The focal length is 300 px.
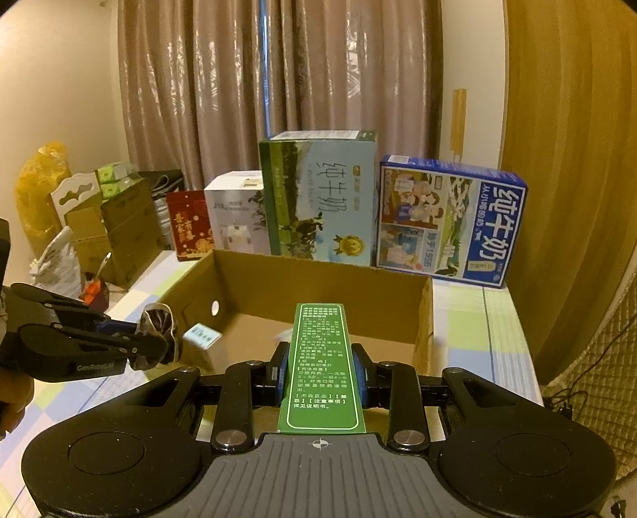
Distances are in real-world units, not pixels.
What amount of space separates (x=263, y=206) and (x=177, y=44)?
1.415 m

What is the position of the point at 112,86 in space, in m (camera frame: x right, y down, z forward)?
(-1.383, -1.189, 1.433)

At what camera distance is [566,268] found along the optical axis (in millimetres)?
587

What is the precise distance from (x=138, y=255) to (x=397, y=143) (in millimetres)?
1340

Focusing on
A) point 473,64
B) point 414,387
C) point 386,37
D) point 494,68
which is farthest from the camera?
point 386,37

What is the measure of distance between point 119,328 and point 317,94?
1357 millimetres

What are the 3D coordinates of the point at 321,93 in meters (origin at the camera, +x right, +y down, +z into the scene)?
(0.013, -0.788, 1.287)

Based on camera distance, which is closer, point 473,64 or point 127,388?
point 127,388

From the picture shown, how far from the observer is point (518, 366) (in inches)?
15.03

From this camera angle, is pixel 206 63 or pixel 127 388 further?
pixel 206 63

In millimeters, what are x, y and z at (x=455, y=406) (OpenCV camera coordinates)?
(37, 39, 69)

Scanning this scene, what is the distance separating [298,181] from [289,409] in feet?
1.586

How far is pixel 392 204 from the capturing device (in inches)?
21.82

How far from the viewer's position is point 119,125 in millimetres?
1568

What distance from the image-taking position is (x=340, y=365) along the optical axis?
10.4 cm

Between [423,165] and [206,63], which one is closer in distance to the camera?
[423,165]

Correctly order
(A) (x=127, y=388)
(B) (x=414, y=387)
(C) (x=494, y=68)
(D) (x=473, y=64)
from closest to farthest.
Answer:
(B) (x=414, y=387)
(A) (x=127, y=388)
(C) (x=494, y=68)
(D) (x=473, y=64)

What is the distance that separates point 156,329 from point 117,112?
6.719 feet

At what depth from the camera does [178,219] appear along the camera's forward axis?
0.636m

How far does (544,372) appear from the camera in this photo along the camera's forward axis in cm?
75.6

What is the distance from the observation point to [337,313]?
134 millimetres

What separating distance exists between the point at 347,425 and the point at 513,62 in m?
0.673

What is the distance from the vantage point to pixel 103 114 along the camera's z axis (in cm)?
145.2
